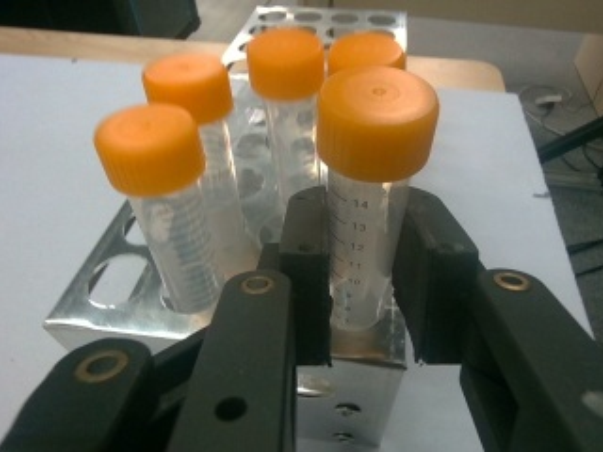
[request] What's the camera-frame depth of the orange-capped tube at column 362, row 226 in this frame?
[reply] 0.078 meters
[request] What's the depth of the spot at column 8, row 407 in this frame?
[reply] 0.178 meters
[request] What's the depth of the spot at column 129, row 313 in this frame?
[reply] 0.120 meters
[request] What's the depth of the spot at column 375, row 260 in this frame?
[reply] 0.085 meters
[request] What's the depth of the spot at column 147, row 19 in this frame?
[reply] 1.571 meters
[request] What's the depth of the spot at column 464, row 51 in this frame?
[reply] 1.908 meters
